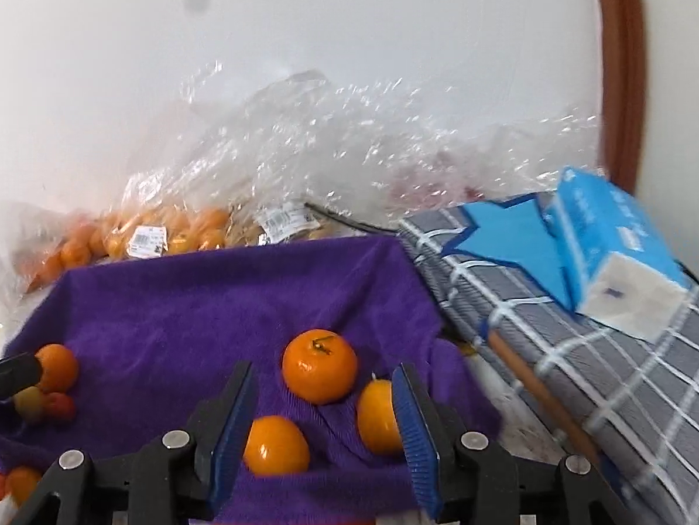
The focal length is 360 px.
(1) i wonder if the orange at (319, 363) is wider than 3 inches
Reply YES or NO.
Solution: NO
